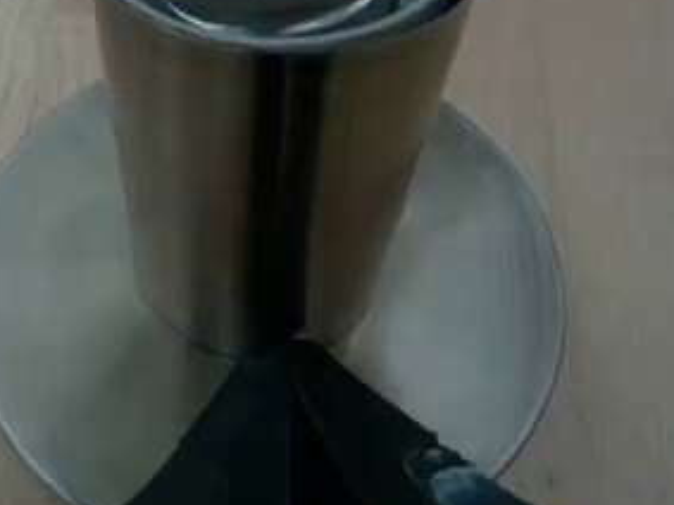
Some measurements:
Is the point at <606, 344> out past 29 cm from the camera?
No

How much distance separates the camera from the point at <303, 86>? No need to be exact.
Roughly 8 cm

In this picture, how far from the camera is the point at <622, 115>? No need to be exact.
Roughly 18 cm

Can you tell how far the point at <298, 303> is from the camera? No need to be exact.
Roughly 11 cm

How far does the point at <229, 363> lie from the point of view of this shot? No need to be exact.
Roughly 12 cm

